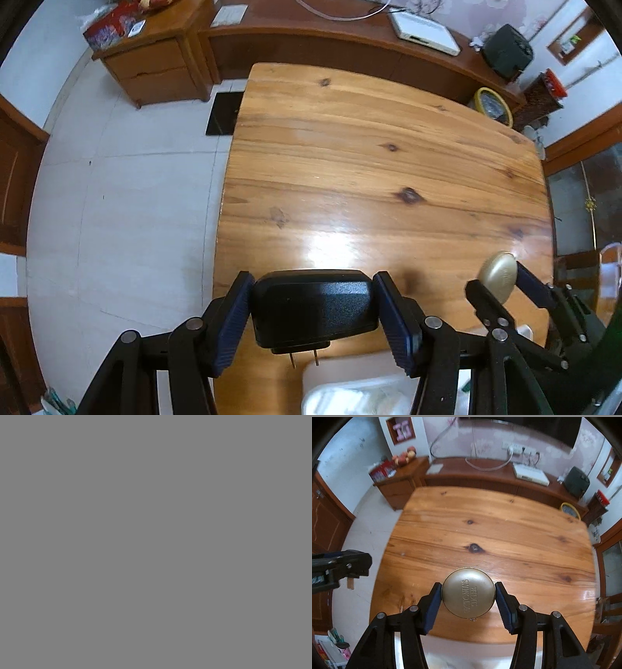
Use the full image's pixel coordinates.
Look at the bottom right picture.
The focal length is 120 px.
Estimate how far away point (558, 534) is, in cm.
26.4
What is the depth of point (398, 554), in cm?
25.0
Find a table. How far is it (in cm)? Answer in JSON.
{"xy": [486, 533], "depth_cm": 26.4}
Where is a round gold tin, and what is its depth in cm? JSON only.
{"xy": [468, 592], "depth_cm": 8.8}
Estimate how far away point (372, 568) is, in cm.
90.0
